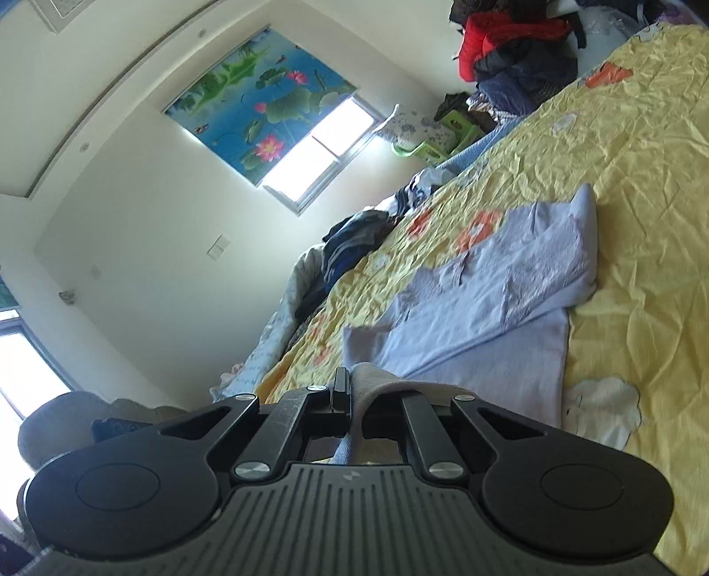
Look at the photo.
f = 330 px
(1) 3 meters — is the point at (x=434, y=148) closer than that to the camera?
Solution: Yes.
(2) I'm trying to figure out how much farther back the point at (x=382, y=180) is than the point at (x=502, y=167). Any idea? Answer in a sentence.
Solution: Along the optical axis, the point at (x=382, y=180) lies beyond the point at (x=502, y=167) by 1.97 meters.
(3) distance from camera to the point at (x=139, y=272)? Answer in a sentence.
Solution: The point at (x=139, y=272) sits 2.22 meters from the camera.
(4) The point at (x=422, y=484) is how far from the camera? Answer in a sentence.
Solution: The range from the camera to the point at (x=422, y=484) is 0.05 meters.
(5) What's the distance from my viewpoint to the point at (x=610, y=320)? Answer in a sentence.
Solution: Along the camera's viewing axis, the point at (x=610, y=320) is 0.18 meters out.
